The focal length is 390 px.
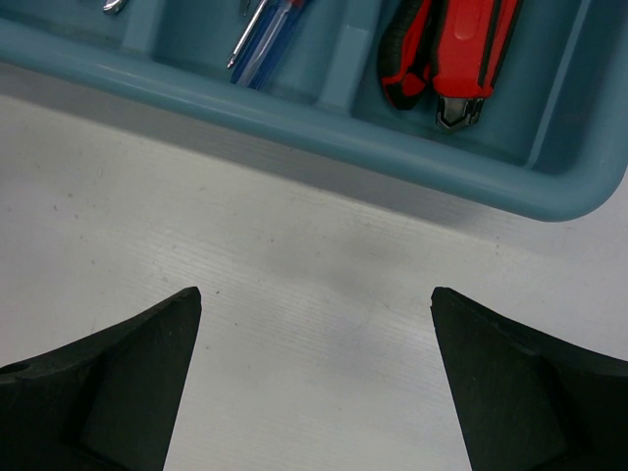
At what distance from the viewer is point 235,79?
0.847 feet

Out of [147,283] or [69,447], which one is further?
[147,283]

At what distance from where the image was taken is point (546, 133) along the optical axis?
0.667ft

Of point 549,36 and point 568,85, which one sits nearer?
point 568,85

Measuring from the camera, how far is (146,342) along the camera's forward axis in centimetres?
10.3

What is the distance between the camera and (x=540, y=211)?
0.173 meters

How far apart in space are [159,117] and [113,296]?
136 millimetres

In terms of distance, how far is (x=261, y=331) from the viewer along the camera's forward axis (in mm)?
277

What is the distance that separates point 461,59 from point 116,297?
282 mm

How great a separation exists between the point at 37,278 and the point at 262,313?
175mm

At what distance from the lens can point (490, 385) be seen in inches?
3.91

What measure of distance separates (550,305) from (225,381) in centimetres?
23.5

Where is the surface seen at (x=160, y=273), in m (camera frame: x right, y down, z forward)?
(-0.116, 0.026, 0.281)

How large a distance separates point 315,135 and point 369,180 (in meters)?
0.097

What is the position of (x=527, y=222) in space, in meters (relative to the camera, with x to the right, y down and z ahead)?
(0.141, -0.011, 0.259)

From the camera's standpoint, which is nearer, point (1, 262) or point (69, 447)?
point (69, 447)

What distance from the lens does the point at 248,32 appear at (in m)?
0.257

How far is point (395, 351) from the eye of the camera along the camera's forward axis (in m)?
0.270

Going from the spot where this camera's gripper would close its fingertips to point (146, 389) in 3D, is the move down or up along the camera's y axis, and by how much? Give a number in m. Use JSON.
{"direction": "down", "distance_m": 0.018}

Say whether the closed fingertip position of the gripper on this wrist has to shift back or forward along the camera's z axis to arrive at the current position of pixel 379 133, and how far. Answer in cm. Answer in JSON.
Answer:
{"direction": "forward", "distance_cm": 2.6}

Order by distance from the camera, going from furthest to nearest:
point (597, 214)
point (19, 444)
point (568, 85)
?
point (597, 214), point (568, 85), point (19, 444)

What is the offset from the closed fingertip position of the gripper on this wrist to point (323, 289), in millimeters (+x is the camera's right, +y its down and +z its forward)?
(5, 13, 124)

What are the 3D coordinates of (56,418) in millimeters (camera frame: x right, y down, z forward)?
(-47, 32, 68)

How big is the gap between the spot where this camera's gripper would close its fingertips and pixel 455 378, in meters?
0.057

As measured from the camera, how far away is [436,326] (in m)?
0.145

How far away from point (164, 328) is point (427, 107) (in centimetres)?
21.2

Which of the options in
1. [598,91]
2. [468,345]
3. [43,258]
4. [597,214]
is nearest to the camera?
[468,345]
